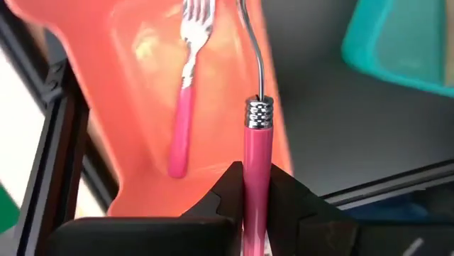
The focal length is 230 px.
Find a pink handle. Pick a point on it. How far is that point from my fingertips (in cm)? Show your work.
Where the fingertips would meet: pixel (250, 170), depth ~ 11.0 cm
Pink handle: pixel (179, 157), depth ~ 23.7 cm
Forward = object depth - fingertip depth = 23.7 - 11.0 = 12.7 cm
Right of the fingertips ~ -6.2 cm
Down from the fingertips ~ 0.9 cm
Distance = sqrt(forward**2 + right**2 + down**2) = sqrt(12.7**2 + (-6.2)**2 + 0.9**2) = 14.2 cm
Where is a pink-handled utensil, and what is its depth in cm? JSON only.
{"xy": [197, 13], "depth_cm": 19.8}
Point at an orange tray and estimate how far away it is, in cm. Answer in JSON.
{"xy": [118, 34], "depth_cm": 21.1}
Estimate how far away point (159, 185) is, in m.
0.239
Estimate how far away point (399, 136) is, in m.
0.225
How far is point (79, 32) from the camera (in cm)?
17.9
